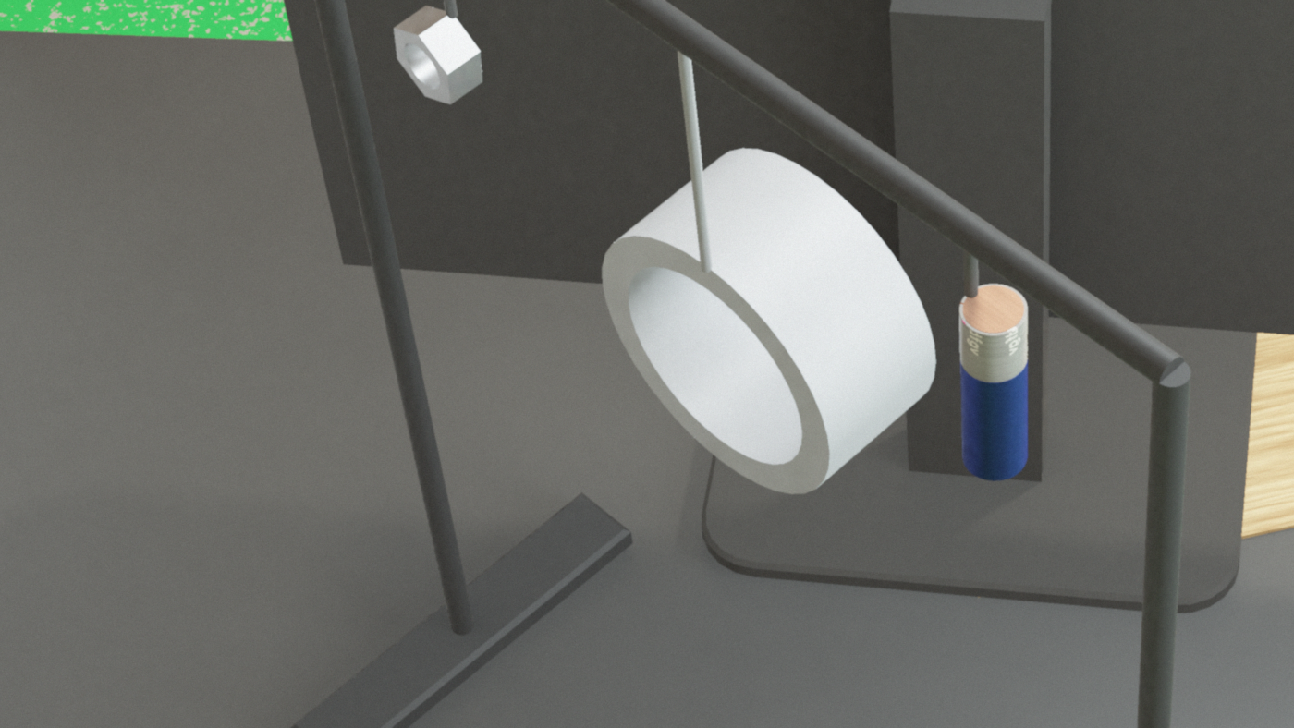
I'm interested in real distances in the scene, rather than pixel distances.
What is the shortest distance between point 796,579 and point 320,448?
0.716ft

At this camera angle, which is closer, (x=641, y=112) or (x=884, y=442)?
(x=641, y=112)

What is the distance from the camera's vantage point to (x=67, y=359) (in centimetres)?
157.2

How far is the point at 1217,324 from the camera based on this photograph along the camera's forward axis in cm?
141.7

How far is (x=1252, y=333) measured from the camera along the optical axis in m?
1.512

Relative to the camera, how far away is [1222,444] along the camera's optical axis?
147.6 centimetres

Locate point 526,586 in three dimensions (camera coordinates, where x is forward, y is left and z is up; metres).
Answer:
(1.460, 0.049, -0.091)

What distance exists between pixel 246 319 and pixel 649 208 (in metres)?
0.243

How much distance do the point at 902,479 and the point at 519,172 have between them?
209mm

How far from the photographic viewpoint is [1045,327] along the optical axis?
141.5 cm

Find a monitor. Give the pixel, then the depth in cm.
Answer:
(990, 116), 130.6 cm

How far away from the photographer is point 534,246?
1449 millimetres

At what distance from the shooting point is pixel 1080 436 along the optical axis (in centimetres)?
148.5

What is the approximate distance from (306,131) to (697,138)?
0.639 m

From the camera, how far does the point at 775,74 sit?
4.416 feet

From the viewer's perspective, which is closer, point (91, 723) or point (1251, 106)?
point (1251, 106)

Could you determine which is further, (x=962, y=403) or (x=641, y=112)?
(x=641, y=112)

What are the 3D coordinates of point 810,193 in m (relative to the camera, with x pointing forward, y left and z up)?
(1.094, -0.050, 0.052)
